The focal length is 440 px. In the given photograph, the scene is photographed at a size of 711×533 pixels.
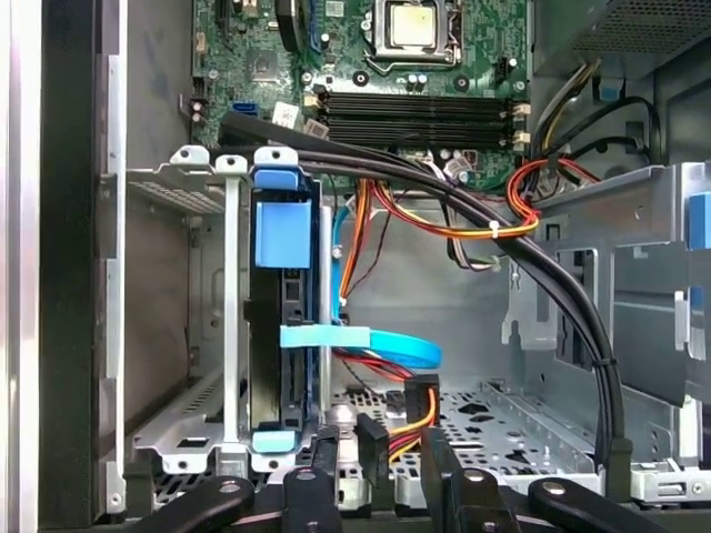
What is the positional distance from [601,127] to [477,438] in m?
0.259

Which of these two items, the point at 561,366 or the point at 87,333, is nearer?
the point at 87,333

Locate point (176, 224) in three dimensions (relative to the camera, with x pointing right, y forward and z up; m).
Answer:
(-0.120, 0.292, 0.032)

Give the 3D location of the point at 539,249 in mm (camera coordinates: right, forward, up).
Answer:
(99, 237, 12)

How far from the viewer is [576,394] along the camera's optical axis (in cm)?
26.3

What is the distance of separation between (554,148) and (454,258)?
0.116 meters

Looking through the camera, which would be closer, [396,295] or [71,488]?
[71,488]

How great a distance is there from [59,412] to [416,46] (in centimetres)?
30.7

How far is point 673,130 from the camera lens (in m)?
0.322

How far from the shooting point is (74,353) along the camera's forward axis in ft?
0.508

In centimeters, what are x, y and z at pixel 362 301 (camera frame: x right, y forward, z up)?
(0.5, 33.5, -2.2)

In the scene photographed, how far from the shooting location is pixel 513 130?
12.26 inches

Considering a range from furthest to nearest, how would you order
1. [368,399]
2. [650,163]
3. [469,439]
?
[650,163] > [368,399] > [469,439]

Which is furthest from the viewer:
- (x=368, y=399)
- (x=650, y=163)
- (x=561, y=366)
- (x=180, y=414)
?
(x=650, y=163)

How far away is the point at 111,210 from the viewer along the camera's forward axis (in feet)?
0.535

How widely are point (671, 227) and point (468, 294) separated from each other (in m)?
0.166

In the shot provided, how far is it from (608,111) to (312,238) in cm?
24.8

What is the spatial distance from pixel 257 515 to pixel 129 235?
0.171 metres

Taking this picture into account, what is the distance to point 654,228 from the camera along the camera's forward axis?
197mm

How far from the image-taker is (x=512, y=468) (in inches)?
8.03

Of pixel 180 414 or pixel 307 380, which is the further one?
pixel 180 414

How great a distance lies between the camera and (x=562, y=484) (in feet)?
0.355

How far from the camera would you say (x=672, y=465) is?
18.0 centimetres
